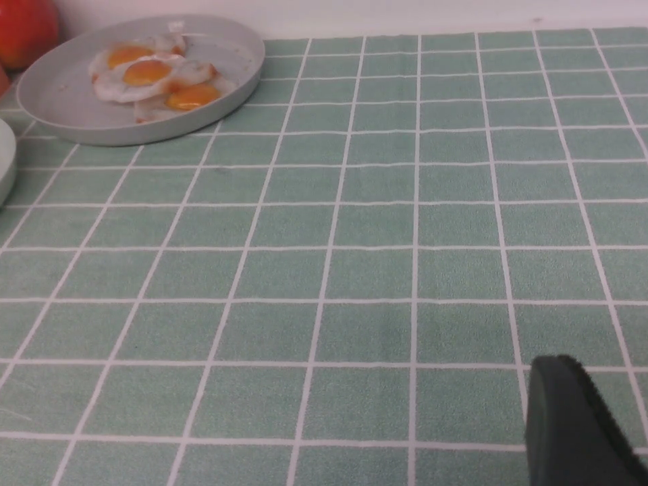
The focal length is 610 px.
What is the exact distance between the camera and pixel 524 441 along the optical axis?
0.11 metres

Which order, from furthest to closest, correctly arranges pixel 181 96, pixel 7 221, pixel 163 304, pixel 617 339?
1. pixel 181 96
2. pixel 7 221
3. pixel 163 304
4. pixel 617 339

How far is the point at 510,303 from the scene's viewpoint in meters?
0.30

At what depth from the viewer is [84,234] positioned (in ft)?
1.24

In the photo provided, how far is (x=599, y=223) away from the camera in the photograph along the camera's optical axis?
0.34m

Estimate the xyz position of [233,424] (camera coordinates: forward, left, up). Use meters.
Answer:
(0.268, 0.039, -0.078)

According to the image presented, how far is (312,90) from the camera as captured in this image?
19.08 inches

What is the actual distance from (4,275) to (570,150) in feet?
1.15

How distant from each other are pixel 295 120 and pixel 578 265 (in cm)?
23.1

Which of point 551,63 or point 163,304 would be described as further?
point 551,63

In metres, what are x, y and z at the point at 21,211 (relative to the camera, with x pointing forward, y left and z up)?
(0.400, 0.189, 0.020)

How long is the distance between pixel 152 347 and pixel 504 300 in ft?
0.58

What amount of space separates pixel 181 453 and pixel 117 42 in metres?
0.42

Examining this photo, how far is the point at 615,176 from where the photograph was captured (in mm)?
370

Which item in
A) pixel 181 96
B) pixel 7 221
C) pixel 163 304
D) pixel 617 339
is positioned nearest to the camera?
pixel 617 339

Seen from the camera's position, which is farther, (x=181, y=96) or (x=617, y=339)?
(x=181, y=96)

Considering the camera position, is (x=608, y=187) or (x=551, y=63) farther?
(x=551, y=63)

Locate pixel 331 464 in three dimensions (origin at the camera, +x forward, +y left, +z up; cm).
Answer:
(24.9, -0.3, -9.0)

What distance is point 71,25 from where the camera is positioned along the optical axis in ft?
1.91

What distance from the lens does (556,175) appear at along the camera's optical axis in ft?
1.23

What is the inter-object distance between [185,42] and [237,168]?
20.5 centimetres

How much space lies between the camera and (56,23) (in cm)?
54.9

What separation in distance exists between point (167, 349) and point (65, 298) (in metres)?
0.07
